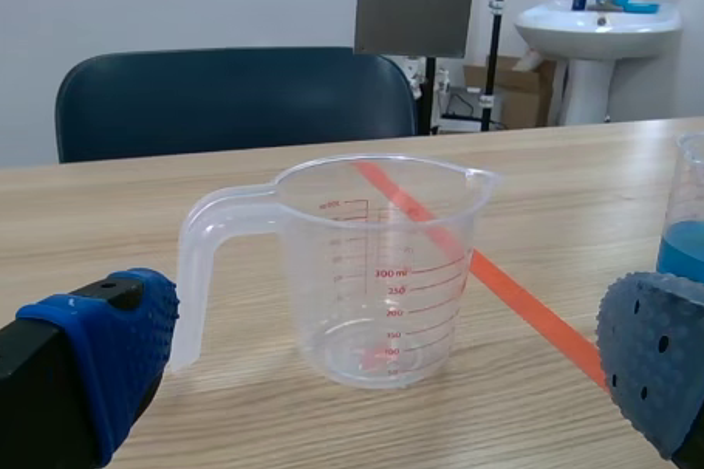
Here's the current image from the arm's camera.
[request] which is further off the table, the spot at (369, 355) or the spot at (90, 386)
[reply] The spot at (90, 386)
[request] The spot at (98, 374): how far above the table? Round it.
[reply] Roughly 11 centimetres
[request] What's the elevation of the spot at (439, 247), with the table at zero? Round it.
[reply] Roughly 7 centimetres
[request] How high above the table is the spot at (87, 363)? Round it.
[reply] Roughly 12 centimetres
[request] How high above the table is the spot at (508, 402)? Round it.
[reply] Roughly 0 centimetres
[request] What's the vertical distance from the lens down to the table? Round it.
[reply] Roughly 17 centimetres
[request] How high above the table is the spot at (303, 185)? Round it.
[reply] Roughly 8 centimetres
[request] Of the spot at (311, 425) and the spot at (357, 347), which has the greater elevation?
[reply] The spot at (357, 347)
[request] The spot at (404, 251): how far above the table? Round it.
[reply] Roughly 8 centimetres
